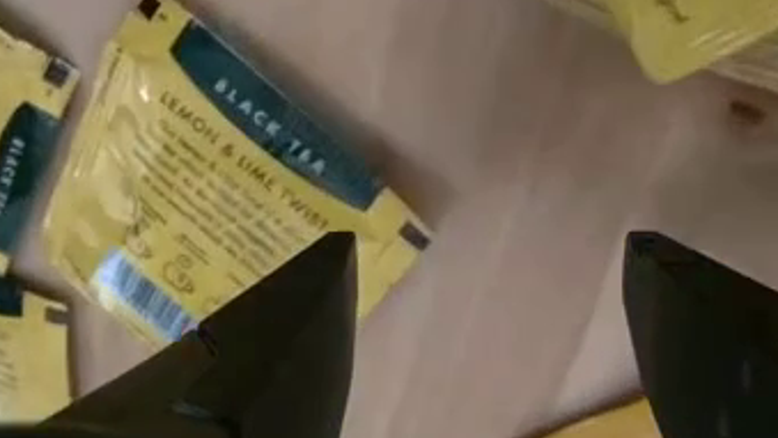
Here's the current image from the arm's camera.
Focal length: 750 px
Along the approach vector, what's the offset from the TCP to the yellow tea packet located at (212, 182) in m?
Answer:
around 0.030 meters
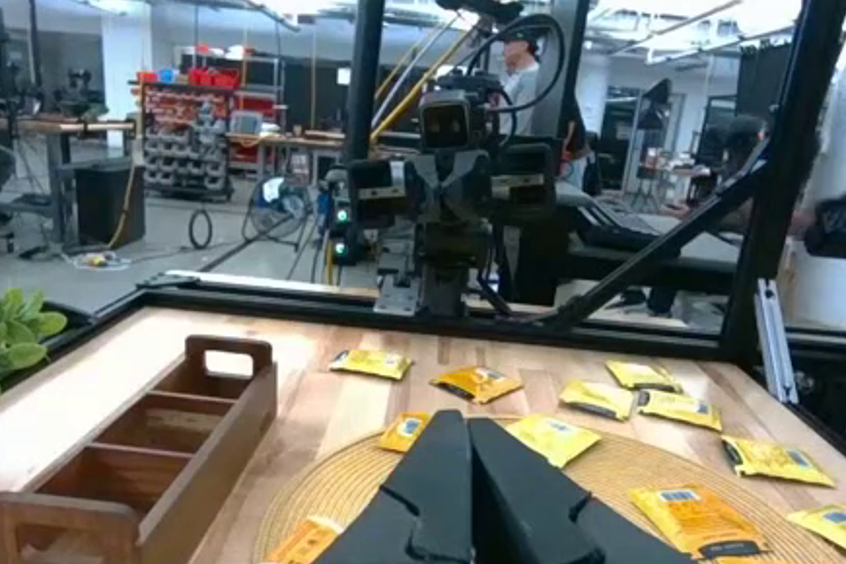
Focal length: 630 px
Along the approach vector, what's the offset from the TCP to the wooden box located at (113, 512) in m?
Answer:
around 0.153 meters
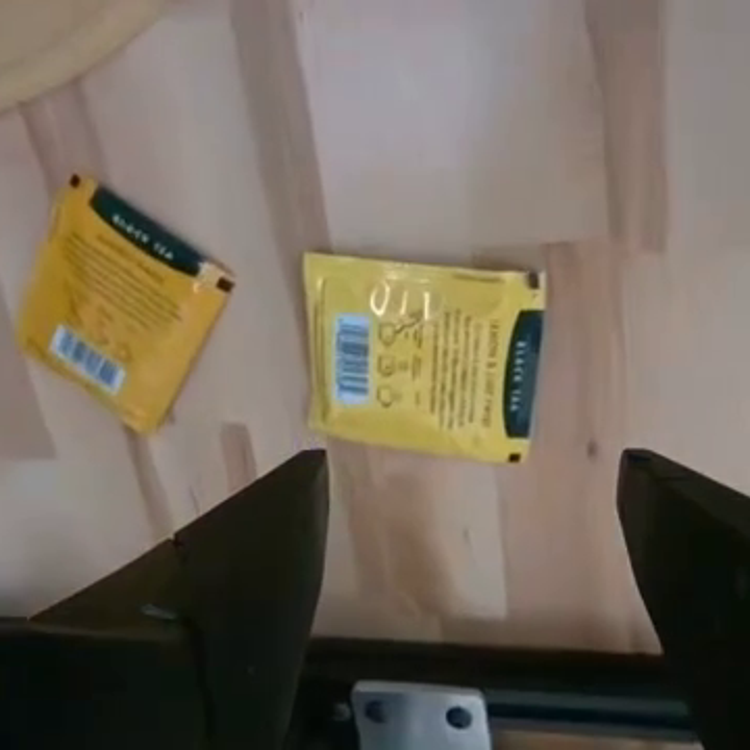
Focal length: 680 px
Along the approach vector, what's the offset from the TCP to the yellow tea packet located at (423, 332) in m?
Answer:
around 0.109 meters
